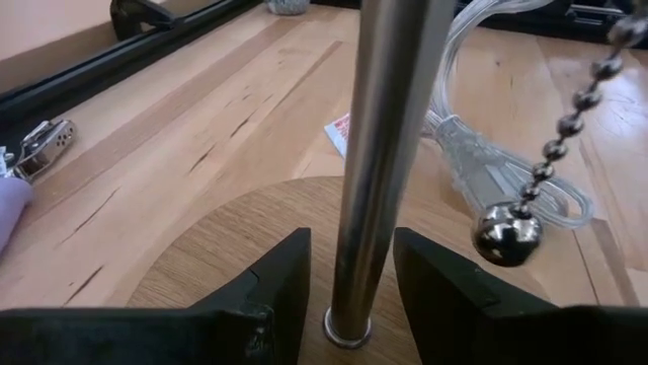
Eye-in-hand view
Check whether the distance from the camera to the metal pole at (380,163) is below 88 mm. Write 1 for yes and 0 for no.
1
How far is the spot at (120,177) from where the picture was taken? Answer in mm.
~204 mm
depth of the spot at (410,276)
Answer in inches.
~3.5 in
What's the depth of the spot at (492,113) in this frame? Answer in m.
~0.261 m
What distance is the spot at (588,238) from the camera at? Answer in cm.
~17.2 cm
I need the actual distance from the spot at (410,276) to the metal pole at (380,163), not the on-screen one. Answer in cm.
~4.4 cm
